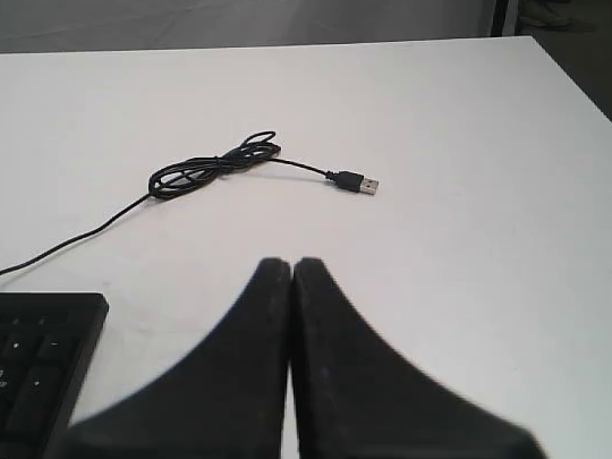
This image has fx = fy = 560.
[INFO] the keyboard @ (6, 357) left/right from fingers: 13.9 cm to the left
[INFO] the keyboard camera distance: 28.2 cm
[INFO] Image vertical correction to aim the fingers at the keyboard: down
